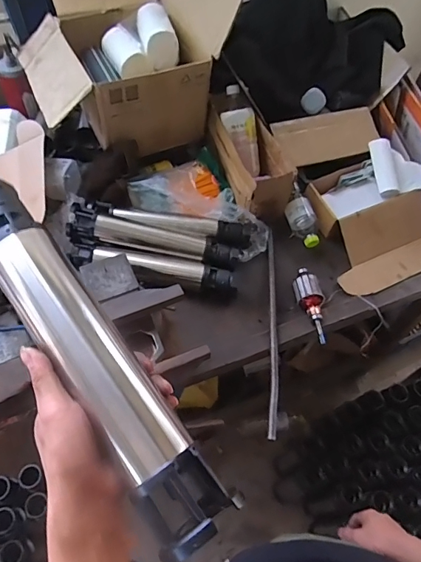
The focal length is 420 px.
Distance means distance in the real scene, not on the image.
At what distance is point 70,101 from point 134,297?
0.458 meters

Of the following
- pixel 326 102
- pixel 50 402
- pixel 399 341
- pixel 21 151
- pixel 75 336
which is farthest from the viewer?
pixel 399 341

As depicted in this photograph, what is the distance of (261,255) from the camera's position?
0.978 meters

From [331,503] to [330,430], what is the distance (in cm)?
19.5

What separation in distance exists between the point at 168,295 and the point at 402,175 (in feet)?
2.290

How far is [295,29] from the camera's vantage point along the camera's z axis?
100.3 cm

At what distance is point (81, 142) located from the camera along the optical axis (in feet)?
3.757

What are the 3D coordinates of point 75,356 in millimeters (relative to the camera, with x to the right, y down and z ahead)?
(-111, 62, 336)

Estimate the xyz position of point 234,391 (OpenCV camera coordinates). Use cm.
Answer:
(8.3, 38.8, 144.9)

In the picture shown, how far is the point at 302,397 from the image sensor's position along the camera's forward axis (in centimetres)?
148.4

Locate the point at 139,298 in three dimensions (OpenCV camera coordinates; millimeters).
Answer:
(-120, 30, 693)

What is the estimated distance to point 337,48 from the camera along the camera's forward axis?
1116 millimetres

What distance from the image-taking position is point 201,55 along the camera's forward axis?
95.1 cm

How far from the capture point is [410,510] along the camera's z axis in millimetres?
1063

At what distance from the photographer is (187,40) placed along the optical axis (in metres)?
0.996

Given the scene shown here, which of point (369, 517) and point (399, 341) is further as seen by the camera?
point (399, 341)

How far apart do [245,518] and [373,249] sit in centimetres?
93.4

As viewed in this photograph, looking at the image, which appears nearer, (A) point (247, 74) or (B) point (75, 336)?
(B) point (75, 336)

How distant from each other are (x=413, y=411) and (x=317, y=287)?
1.918 ft

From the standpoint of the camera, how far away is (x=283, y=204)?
3.236 ft

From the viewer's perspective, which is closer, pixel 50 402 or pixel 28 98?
pixel 50 402

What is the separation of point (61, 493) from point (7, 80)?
1.105 meters

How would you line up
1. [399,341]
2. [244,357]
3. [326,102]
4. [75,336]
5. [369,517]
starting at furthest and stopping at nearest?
[399,341] → [326,102] → [244,357] → [369,517] → [75,336]
